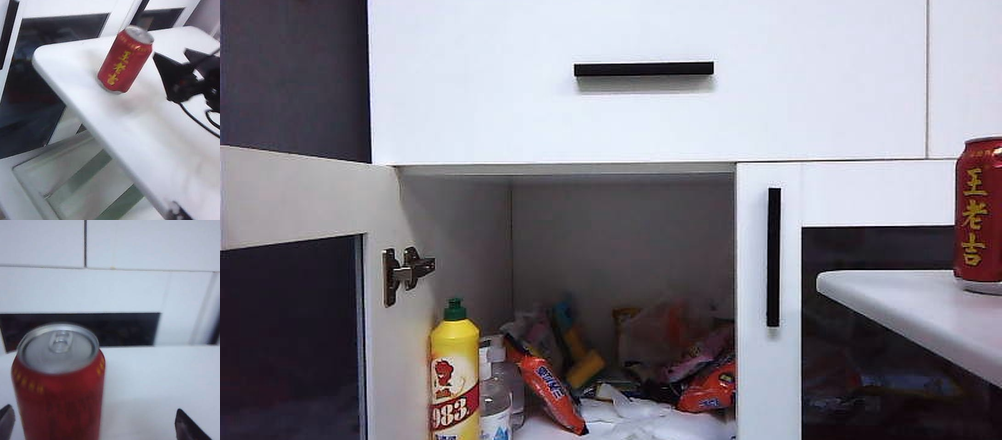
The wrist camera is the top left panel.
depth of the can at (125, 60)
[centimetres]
Approx. 46.9 centimetres.
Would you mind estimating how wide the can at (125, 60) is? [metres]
Approx. 0.062 metres.
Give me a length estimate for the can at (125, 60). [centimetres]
Approx. 12.1 centimetres.
